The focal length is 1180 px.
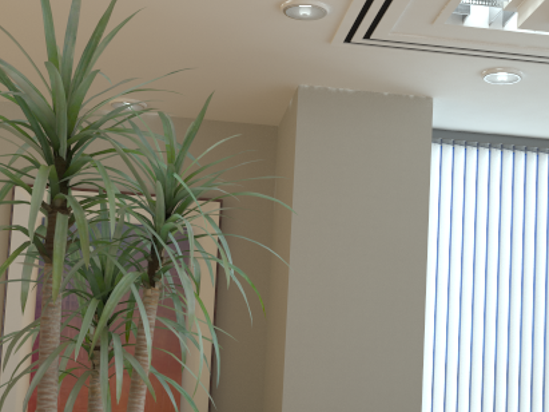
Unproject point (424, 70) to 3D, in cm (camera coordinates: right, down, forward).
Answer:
(81, -73, 641)

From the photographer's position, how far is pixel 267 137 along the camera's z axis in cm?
769

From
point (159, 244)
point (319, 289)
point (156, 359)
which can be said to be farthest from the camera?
point (156, 359)

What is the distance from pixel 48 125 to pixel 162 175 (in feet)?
0.90

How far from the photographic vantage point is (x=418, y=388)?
21.5 feet

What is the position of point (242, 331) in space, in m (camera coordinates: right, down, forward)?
(-0.20, 0.79, 7.44)

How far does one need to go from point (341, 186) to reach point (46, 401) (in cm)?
421

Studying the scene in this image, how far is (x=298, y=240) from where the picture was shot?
664 cm

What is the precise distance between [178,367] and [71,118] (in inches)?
186

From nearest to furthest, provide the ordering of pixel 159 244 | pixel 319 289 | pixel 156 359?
pixel 159 244 < pixel 319 289 < pixel 156 359

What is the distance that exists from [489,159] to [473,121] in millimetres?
483

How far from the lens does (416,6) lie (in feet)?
18.0

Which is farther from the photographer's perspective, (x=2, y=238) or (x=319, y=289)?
(x=2, y=238)

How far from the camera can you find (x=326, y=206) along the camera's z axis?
21.9ft

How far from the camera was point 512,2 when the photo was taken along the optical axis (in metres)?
5.37

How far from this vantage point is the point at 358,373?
21.4ft

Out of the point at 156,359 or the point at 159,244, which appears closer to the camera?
the point at 159,244

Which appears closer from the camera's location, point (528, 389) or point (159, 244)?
point (159, 244)

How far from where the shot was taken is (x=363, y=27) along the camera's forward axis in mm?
5775

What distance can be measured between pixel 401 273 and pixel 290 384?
2.95ft

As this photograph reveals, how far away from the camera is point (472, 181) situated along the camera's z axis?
7633mm

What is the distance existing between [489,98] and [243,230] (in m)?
1.79

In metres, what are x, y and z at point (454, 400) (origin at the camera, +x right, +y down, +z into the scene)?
(1.14, 1.23, 7.35)
